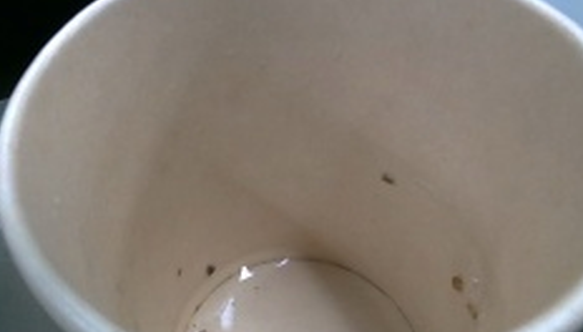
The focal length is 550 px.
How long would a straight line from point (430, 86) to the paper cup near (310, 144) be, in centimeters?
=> It comes to 4.0 centimeters.
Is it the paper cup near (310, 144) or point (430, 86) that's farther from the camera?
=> The paper cup near (310, 144), I'd say.
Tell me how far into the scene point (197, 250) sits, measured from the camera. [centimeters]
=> Somewhere near 14.5 centimeters.
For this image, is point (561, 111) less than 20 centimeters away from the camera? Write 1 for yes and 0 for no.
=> 1
